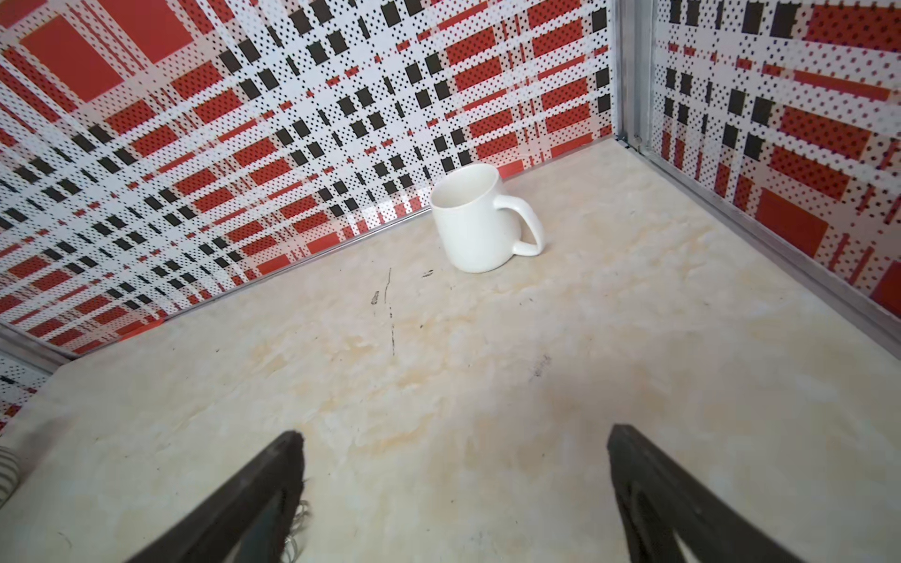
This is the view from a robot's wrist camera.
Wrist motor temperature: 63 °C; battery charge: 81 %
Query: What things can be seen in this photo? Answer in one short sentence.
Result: There is a white mug on a pale, marbled tabletop, red, white and black patterned panels around it, two dark gripper fingers, and part of a striped object at the left edge.
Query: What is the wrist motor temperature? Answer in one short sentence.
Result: The wrist motor temperature is 63 °C.
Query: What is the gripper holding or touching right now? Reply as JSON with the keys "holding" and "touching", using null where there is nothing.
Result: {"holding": null, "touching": null}
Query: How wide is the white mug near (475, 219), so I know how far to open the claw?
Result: 3.8 in
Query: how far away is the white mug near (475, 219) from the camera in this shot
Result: 12.5 in
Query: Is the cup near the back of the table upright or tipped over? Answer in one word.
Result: Upright
